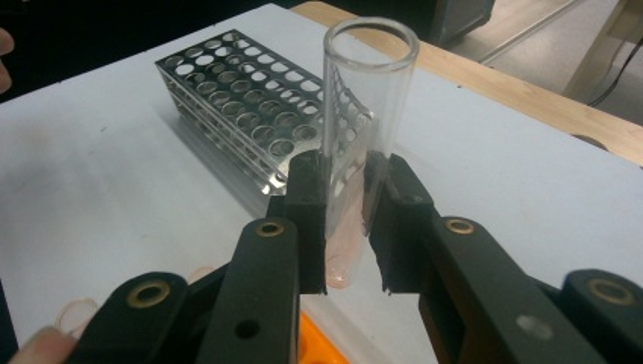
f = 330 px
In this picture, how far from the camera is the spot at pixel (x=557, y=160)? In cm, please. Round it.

Approximately 33 cm.

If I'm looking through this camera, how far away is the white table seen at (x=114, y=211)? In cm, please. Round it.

Approximately 31 cm.

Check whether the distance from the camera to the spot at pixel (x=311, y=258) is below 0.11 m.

Yes.

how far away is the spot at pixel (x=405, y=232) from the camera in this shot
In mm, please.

Approximately 79 mm.

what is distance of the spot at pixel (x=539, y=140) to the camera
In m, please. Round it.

Approximately 0.35 m.

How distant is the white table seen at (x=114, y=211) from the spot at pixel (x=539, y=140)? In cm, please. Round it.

Approximately 44 cm.

